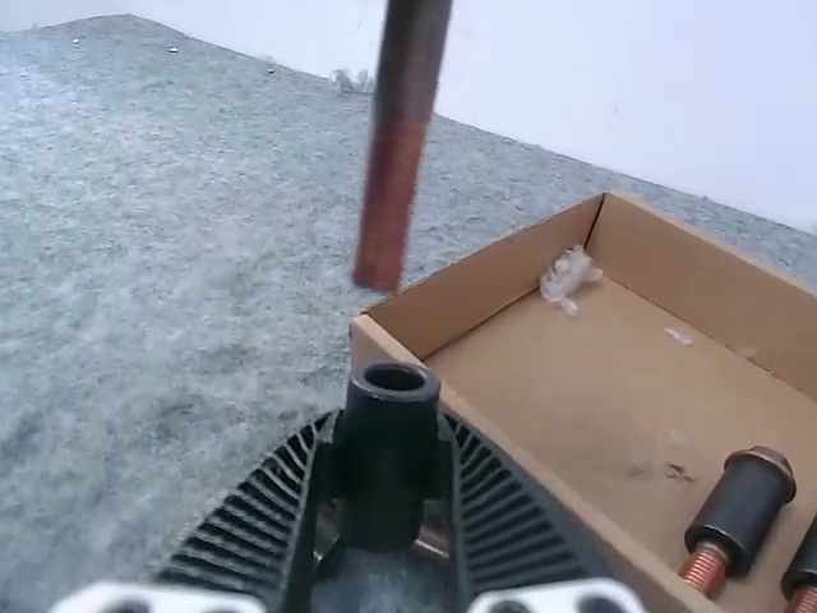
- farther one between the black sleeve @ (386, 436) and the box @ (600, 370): the box
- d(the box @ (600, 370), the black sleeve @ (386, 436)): 5 inches
